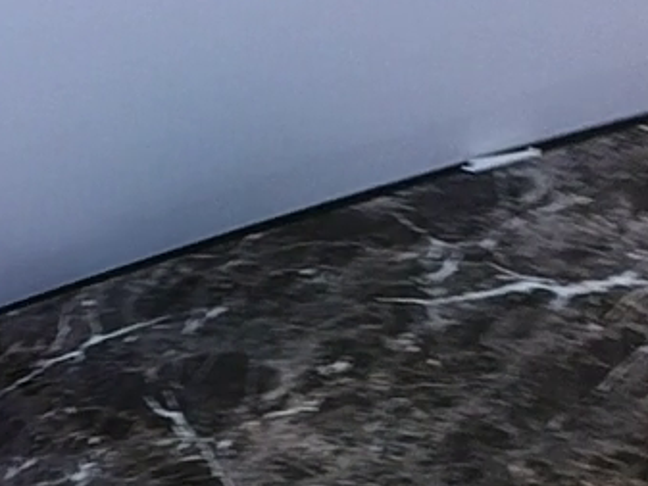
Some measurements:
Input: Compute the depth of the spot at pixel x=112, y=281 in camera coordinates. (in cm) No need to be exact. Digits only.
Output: 72
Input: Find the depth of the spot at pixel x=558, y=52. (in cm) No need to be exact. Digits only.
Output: 49
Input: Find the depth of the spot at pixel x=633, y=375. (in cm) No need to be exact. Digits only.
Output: 37
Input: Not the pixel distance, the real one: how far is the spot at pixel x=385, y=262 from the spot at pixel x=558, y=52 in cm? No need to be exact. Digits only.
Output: 22
